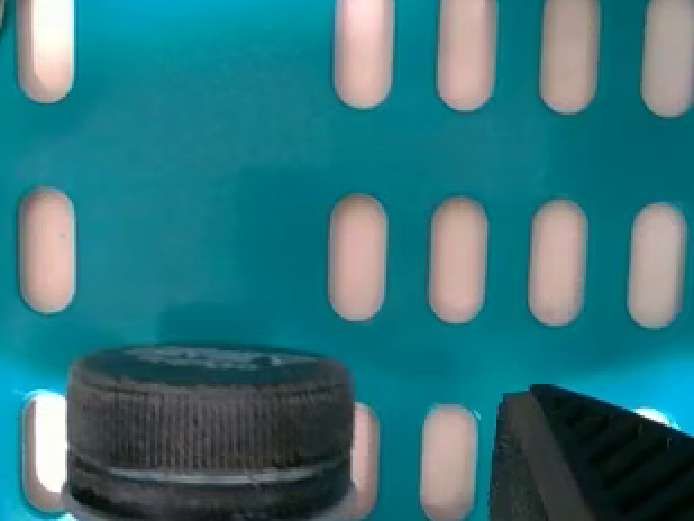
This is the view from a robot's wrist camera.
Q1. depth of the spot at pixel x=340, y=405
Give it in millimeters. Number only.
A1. 118

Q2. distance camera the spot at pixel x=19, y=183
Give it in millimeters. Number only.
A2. 158

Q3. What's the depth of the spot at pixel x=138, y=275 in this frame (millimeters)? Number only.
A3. 160

